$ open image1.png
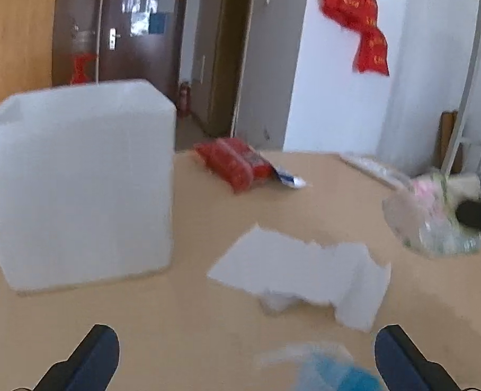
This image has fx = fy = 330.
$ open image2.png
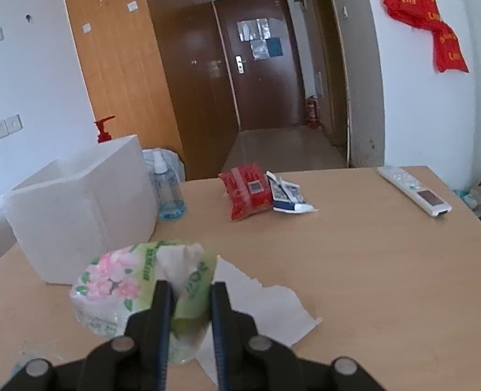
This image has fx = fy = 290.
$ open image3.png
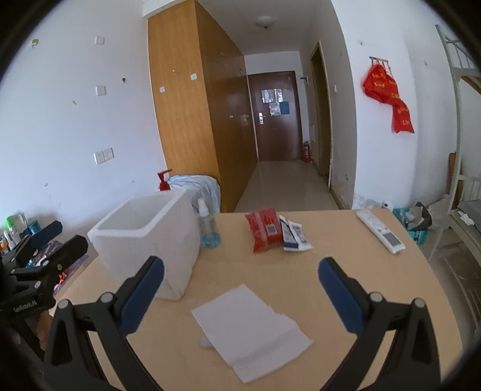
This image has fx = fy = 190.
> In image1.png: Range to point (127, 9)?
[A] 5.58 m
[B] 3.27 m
B
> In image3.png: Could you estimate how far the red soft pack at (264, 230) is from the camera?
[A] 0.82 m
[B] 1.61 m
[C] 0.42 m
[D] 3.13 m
C
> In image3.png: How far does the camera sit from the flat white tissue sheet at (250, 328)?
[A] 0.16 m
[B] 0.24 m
B
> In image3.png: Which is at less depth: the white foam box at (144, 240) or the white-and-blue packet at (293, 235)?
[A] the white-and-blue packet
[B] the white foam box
B
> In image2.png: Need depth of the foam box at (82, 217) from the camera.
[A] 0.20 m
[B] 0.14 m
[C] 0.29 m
C
